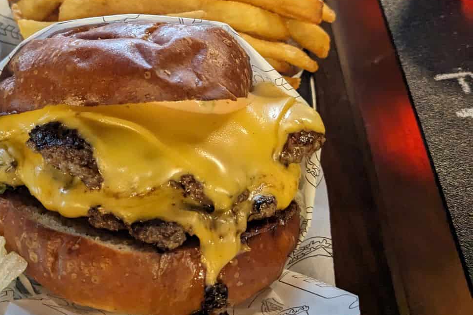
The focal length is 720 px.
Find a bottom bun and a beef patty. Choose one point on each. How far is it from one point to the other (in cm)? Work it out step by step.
Bottom bun: pixel (131, 261), depth ≈ 25.9 cm
Beef patty: pixel (192, 191), depth ≈ 25.7 cm
Offset in the image plane ≈ 3.3 cm
Depth offset = 25.9 - 25.7 = 0.2 cm
Total distance = √(offset in the image plane² + depth offset²) = √(3.3² + 0.2²) = 3.3 cm
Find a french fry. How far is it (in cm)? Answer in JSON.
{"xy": [175, 7], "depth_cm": 32.2}
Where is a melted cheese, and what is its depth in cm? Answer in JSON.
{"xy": [163, 159], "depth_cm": 25.8}
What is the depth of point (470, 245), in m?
0.27
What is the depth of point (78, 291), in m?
0.27
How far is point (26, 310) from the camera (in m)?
0.27
